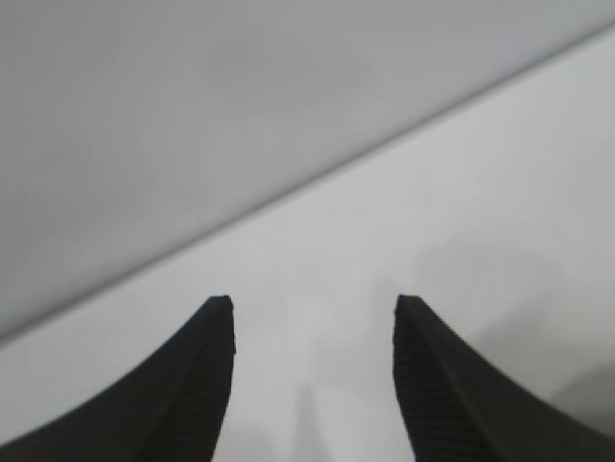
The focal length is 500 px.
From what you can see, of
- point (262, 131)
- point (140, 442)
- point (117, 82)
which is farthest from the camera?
point (262, 131)

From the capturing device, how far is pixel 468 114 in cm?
42.0

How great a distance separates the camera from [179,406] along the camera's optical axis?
7.9 centimetres

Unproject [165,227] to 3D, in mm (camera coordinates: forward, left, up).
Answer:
(331, 93, 3)

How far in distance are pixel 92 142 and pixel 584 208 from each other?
330 mm

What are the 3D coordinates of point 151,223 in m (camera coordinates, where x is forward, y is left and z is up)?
(0.319, 0.099, 0.005)

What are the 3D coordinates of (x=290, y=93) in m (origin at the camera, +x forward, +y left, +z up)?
(0.310, 0.010, 0.085)

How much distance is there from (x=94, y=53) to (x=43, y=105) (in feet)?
0.105

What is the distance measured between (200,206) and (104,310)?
0.089m

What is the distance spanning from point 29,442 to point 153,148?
0.226 metres

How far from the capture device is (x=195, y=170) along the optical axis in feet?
1.009

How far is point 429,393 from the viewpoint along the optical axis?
9.5cm

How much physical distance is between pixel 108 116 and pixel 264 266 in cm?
14.2

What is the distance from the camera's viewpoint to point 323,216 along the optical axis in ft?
1.184

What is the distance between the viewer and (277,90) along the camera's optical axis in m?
0.301

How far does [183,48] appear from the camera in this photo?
240mm

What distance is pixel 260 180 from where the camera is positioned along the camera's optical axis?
0.353 metres

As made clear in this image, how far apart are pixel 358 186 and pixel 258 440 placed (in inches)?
7.36

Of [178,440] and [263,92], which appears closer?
[178,440]

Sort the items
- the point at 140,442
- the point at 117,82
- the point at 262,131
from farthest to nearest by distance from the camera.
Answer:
the point at 262,131
the point at 117,82
the point at 140,442

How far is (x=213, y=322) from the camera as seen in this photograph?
104 mm

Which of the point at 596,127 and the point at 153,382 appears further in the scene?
the point at 596,127

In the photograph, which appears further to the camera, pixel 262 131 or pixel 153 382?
pixel 262 131
